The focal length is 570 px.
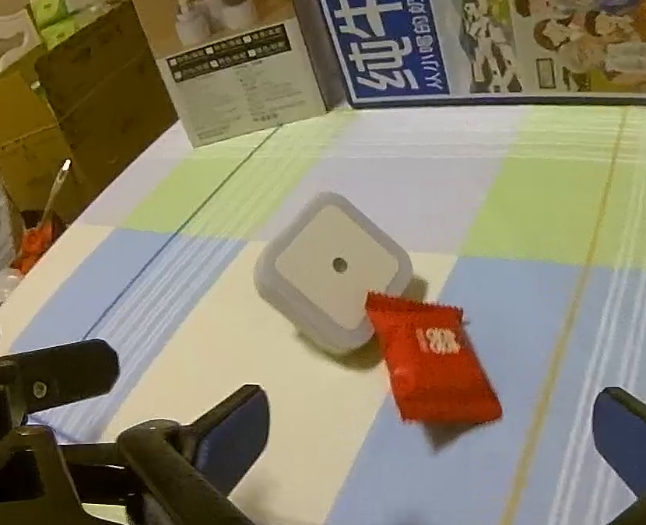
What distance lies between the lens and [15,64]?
1062mm

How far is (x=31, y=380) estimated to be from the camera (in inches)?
6.34

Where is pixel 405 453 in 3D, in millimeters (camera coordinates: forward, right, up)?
(222, 31, -77)

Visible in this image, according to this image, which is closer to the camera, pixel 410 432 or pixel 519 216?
pixel 410 432

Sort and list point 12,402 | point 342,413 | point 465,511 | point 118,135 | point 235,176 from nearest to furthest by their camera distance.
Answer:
point 12,402 → point 465,511 → point 342,413 → point 235,176 → point 118,135

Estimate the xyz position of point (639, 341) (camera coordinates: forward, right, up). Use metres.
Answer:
(0.219, 0.134, -0.035)

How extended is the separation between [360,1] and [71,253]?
0.294 metres

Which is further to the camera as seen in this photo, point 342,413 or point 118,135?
point 118,135

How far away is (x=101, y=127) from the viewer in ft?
3.446

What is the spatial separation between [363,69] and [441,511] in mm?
337

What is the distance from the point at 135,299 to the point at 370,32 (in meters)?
0.252

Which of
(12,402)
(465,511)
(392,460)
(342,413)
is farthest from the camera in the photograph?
(342,413)

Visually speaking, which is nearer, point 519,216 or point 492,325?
point 492,325

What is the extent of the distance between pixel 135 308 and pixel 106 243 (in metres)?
0.099

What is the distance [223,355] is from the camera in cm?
29.9

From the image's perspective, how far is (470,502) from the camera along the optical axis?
0.642 ft

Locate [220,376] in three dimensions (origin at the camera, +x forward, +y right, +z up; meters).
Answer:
(0.288, -0.053, -0.058)

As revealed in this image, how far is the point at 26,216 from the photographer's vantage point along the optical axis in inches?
40.34

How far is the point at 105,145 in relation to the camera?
1063 millimetres

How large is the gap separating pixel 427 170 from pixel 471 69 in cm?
9.2

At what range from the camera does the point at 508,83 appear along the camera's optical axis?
15.11 inches

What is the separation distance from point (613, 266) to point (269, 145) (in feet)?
0.960

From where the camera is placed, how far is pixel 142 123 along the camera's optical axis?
3.825ft
